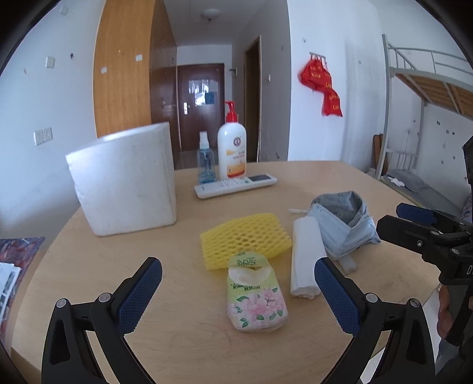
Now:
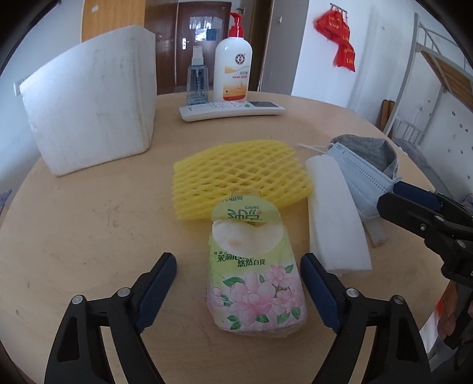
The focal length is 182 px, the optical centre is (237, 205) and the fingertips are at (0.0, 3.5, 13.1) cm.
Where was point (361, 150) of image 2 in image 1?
[335, 204]
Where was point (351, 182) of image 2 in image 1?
[325, 232]
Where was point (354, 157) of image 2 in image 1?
[327, 214]
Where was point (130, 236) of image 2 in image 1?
[173, 281]
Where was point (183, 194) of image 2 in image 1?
[209, 253]
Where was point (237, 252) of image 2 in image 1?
[244, 283]
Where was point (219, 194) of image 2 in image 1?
[231, 252]
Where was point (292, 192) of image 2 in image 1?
[276, 246]
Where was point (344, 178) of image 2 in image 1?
[320, 230]
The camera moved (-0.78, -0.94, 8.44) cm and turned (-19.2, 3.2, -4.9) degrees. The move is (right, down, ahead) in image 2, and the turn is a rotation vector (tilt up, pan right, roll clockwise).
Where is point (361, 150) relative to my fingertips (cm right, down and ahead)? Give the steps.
Same point in image 1: (335, 204)
Lens distortion: too large to triangulate
Depth by eye ~ 19.0 cm
Right of the camera ~ 16.3 cm
Down from the camera ~ -7.3 cm
Offset = (right, down, depth) - fingertips = (16.3, -7.3, 19.0) - (0.0, 3.5, 13.1) = (16.3, -10.8, 5.9) cm
Would the fingertips close on that exact spot? no
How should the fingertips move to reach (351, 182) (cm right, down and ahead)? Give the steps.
Same point in image 1: (325, 232)
Lens distortion: too large to triangulate
Depth by eye ~ 15.4 cm
Right of the camera ~ 11.3 cm
Down from the camera ~ -2.3 cm
Offset = (right, down, depth) - fingertips = (11.3, -2.3, 15.4) - (0.0, 3.5, 13.1) = (11.3, -5.8, 2.3) cm
Would the fingertips close on that exact spot? no
